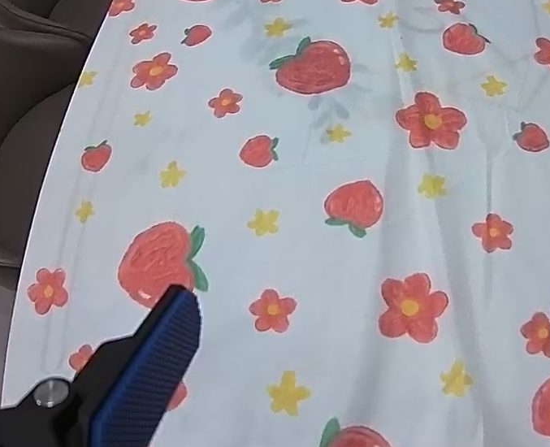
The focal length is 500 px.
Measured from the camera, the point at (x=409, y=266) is 37.6 centimeters away.
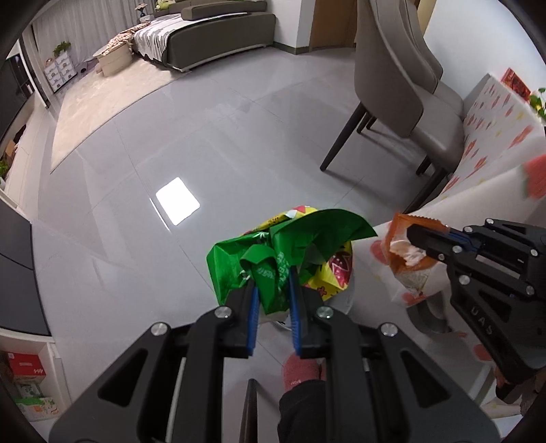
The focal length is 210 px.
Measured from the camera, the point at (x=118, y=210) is 77.8 centimeters away.
